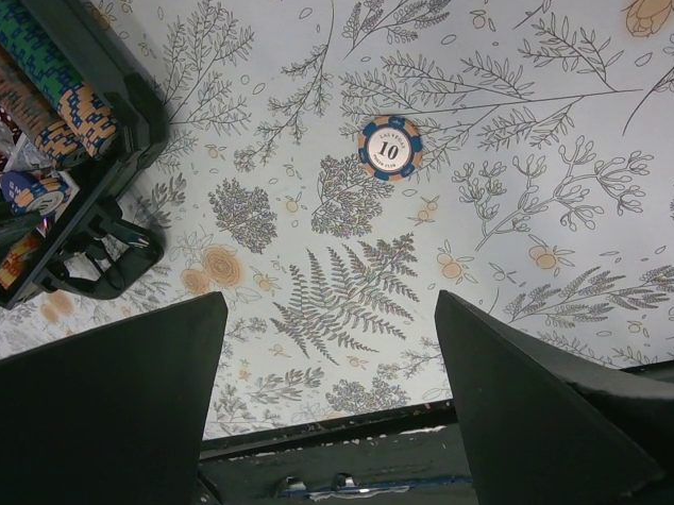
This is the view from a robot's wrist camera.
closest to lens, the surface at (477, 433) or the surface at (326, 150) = the surface at (477, 433)
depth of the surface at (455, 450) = 35 cm
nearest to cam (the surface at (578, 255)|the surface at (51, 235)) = the surface at (578, 255)
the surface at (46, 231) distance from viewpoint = 37 cm
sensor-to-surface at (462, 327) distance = 12 cm
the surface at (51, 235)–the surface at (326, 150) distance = 26 cm
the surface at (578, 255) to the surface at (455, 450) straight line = 20 cm
